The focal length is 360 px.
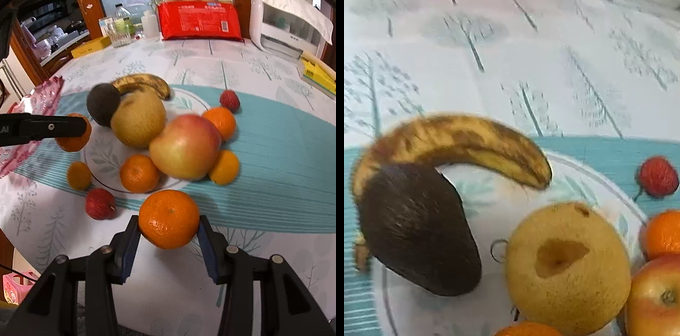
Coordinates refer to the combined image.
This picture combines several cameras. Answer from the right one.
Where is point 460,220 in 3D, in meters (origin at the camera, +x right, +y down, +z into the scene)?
(-0.026, 0.026, 0.182)

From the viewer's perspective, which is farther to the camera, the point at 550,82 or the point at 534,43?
the point at 534,43

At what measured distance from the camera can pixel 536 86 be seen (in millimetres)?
342

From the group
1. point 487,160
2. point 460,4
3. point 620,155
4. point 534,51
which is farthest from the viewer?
point 460,4

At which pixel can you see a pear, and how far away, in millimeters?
(569,271), 166 millimeters

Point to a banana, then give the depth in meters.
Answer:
(454,145), 0.239 meters

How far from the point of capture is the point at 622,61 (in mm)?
426

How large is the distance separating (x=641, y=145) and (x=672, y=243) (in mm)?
129

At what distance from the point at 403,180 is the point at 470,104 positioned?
0.463ft

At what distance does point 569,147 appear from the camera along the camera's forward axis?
298 mm

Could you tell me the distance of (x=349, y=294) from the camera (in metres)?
0.183

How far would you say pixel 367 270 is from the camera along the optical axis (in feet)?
0.639

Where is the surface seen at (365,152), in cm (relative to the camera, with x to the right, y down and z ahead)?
(-9.2, -1.3, 21.8)

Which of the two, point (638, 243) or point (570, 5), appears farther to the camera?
point (570, 5)

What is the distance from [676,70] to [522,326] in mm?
458

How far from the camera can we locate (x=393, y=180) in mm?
178

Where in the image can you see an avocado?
[419,230]

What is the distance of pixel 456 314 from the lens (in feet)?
0.623

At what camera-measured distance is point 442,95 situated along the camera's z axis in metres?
0.305

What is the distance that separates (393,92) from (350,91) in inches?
1.51

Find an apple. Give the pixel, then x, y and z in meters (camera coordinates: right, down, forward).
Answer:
(679,309), at (0.089, 0.071, 0.166)
